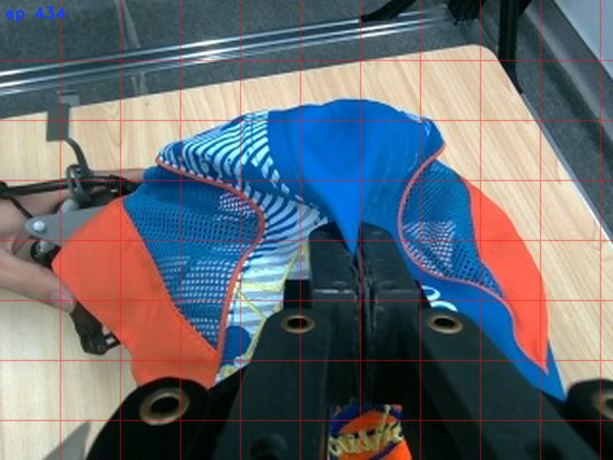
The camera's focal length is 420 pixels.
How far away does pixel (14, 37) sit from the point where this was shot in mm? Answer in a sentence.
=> From the viewpoint of this photo, pixel (14, 37) is 1209 mm away.
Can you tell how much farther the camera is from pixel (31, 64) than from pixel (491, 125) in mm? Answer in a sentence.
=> The camera's distance to pixel (31, 64) is greater than its distance to pixel (491, 125) by 685 mm.
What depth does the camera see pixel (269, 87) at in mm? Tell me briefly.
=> Looking through the camera, pixel (269, 87) is about 480 mm away.
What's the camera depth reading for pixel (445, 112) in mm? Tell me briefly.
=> Along the camera's viewing axis, pixel (445, 112) is 494 mm out.
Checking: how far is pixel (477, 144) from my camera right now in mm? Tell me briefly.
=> Pixel (477, 144) appears at a camera distance of 480 mm.
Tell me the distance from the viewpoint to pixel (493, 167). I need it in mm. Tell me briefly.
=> By my estimate, pixel (493, 167) is 469 mm from the camera.
